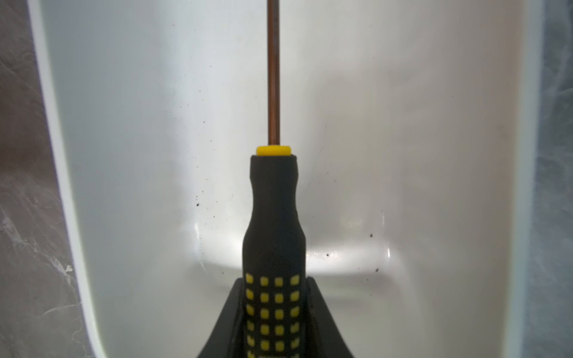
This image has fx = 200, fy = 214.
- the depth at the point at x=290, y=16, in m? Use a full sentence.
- The distance between the lens and the point at x=290, y=16 is 0.120 m.
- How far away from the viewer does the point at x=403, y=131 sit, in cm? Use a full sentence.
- Relative to the camera, the point at x=403, y=131 sits at a depth of 11.5 cm.
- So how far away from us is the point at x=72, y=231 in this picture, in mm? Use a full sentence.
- In camera coordinates, the point at x=72, y=231 has a depth of 85 mm.
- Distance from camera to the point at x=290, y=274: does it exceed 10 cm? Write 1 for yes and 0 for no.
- 0
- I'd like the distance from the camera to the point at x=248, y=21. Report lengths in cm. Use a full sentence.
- The point at x=248, y=21 lies at roughly 12.3 cm from the camera.
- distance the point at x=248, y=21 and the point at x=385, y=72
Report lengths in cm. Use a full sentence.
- The Euclidean distance from the point at x=248, y=21 to the point at x=385, y=72 measures 8.7 cm.
